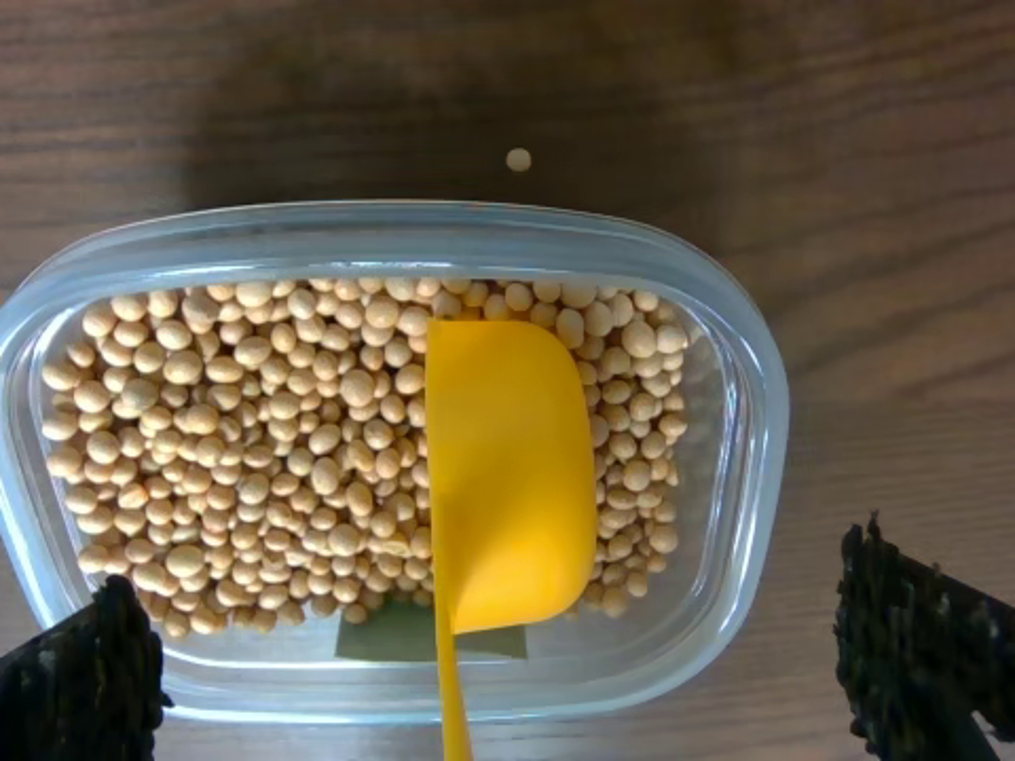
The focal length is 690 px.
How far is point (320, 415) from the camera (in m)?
0.152
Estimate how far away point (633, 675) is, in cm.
16.1
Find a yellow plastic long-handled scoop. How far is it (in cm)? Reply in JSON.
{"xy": [508, 423], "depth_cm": 13.4}
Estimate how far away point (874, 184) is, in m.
0.184
